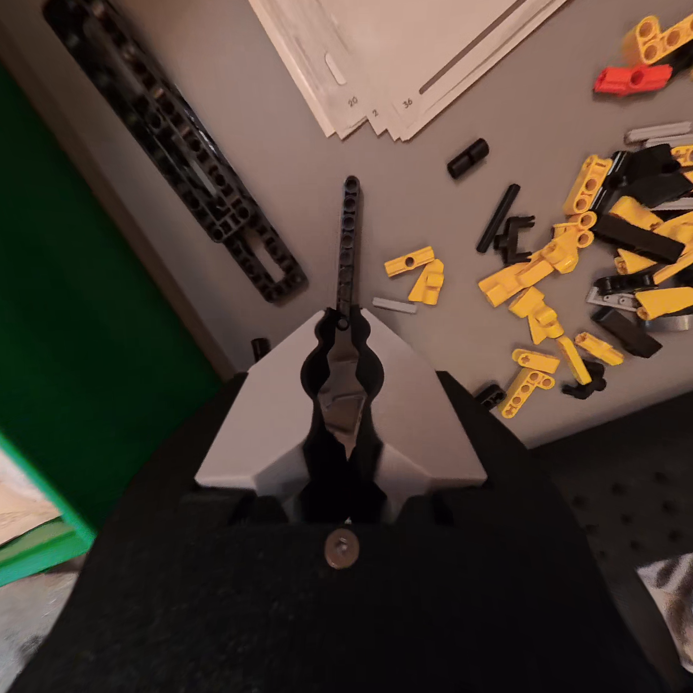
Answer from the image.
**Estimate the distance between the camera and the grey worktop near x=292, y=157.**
0.137 metres

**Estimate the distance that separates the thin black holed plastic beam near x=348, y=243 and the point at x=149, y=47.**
0.119 metres

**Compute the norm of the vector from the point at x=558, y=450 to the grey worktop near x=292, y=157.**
0.213 metres

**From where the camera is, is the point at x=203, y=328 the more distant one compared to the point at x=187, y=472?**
Yes

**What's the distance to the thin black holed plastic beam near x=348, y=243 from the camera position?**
0.142 metres

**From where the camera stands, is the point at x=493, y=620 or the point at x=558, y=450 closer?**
The point at x=493, y=620

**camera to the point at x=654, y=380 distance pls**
0.162 metres

